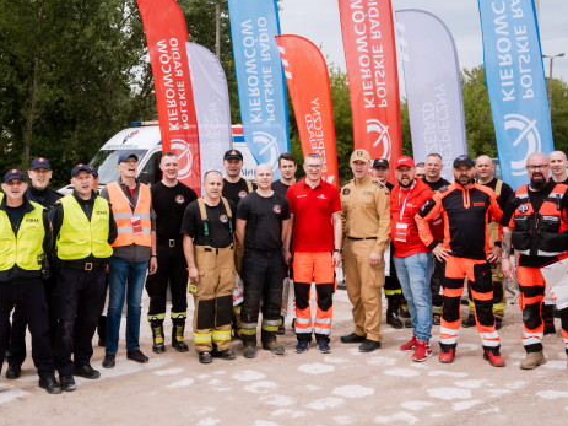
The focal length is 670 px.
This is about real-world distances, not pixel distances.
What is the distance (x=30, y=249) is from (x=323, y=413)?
2.58 metres

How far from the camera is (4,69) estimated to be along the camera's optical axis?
26.3 metres

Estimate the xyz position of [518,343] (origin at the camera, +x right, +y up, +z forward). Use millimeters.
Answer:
(2363, -1313, 7069)

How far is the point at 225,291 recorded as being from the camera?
6.46 m

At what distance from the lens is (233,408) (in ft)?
16.5

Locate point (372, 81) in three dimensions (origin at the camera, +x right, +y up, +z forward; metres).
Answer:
(1.12, 1.68, 8.62)

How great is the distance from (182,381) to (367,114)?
4.42 m

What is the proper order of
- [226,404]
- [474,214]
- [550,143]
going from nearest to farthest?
[226,404], [474,214], [550,143]

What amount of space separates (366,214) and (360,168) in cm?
46

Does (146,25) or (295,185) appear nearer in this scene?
(295,185)

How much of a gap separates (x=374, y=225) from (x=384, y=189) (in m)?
0.38

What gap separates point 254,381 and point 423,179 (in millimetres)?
3246

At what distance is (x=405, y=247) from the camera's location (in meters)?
6.68

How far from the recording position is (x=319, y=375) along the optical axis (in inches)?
232

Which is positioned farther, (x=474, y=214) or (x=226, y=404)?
(x=474, y=214)

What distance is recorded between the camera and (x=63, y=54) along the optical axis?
2600cm

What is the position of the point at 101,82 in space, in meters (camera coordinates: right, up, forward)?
(-7.70, 5.48, 27.46)

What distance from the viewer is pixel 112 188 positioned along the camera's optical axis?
246 inches

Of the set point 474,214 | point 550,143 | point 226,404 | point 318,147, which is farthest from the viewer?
point 318,147

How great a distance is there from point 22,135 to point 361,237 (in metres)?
24.3

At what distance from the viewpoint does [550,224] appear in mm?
6018

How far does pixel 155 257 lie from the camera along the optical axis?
21.0 feet

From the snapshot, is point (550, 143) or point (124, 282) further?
point (550, 143)
